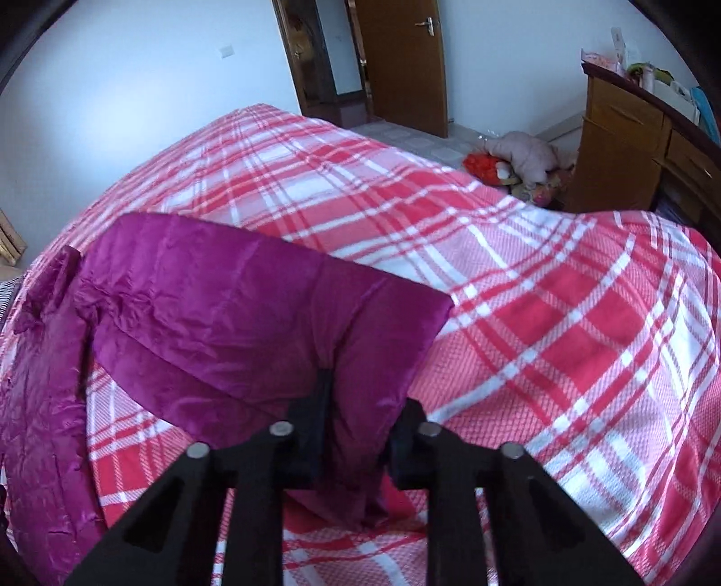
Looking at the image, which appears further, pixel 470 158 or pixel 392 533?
pixel 470 158

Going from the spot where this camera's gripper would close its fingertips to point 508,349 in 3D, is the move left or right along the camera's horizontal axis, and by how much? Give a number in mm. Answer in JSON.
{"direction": "right", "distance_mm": 80}

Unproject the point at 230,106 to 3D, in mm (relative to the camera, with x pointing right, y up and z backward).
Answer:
(-940, 1563, -1563)

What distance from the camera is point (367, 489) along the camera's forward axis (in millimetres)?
84

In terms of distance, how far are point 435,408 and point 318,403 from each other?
0.06 metres

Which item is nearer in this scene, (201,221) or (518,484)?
(518,484)

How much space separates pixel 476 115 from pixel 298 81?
141.5 centimetres

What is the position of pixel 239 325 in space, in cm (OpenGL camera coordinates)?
(-6.5, -1.0, -15.0)

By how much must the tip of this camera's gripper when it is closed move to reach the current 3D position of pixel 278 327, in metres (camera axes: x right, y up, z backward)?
(-0.041, 0.026, -0.015)

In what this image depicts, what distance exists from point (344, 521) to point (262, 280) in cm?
13.2

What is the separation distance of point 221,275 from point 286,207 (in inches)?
4.58

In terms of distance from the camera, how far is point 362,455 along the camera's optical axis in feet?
0.27

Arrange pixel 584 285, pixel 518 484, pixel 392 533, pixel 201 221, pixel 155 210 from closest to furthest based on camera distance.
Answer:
pixel 518 484, pixel 392 533, pixel 584 285, pixel 201 221, pixel 155 210

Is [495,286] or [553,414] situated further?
[495,286]

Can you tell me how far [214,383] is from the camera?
0.13m

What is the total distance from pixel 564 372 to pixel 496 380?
3.7 cm

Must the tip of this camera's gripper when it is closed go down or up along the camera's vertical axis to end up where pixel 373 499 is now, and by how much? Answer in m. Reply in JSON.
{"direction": "down", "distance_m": 0.035}

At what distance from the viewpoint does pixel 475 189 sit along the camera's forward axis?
22.5cm

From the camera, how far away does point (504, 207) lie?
0.20m

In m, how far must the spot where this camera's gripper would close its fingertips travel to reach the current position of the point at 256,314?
0.07

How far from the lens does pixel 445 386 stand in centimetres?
12.4

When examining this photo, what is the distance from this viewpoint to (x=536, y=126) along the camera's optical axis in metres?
1.10

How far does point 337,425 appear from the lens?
0.302 ft

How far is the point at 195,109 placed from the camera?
1429 millimetres

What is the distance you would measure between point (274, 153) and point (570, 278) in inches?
16.60

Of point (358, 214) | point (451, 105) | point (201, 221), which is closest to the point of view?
point (201, 221)

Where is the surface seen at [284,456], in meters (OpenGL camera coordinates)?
(-0.020, -0.043, -0.070)
